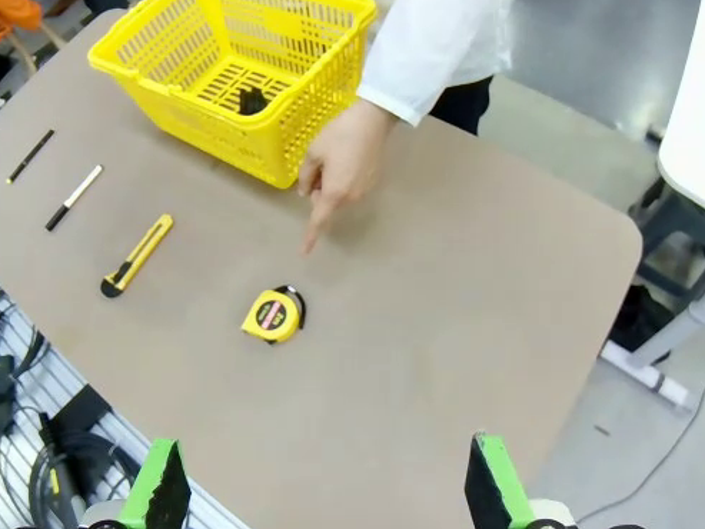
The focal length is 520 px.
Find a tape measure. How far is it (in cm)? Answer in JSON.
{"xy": [275, 318], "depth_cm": 61.6}
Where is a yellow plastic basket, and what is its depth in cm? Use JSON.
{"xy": [225, 29], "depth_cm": 79.4}
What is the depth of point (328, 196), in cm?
55.4
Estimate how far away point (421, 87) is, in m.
0.523
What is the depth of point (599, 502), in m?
1.274
